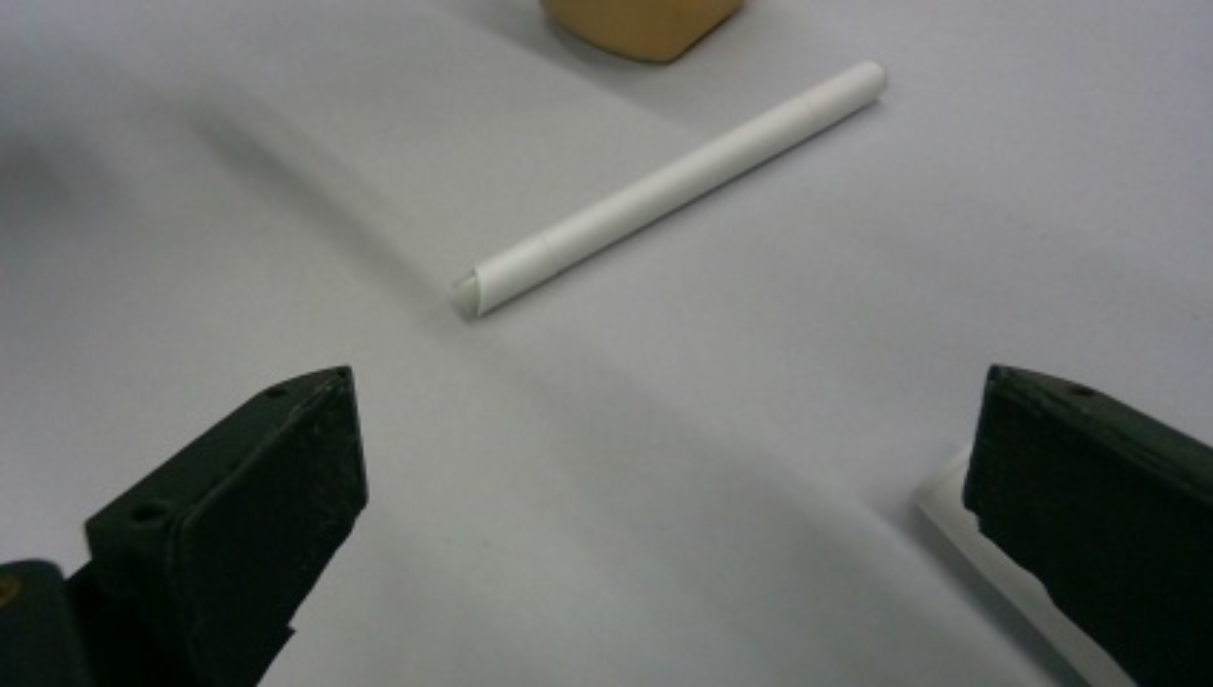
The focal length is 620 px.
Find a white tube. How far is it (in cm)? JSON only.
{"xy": [527, 264], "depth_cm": 17.2}
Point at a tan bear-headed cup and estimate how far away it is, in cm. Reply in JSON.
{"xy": [645, 30], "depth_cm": 20.6}
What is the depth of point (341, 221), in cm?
20.4
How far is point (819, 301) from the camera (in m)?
0.163
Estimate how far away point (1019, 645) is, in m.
0.118
